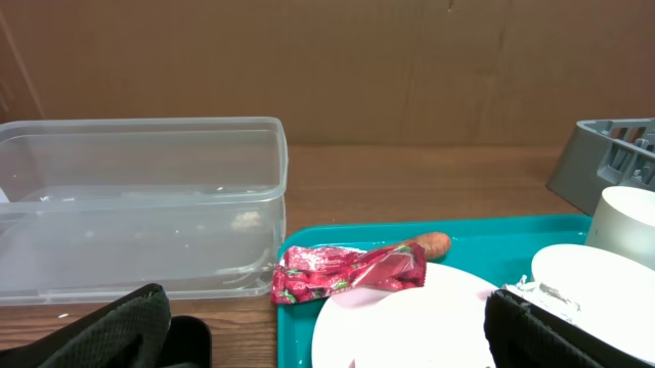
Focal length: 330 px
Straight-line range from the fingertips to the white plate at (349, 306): 19.7 cm.
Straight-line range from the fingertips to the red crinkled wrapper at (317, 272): 19.1 cm.
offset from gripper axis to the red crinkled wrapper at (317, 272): Left: 0.9 cm; down: 11.8 cm.
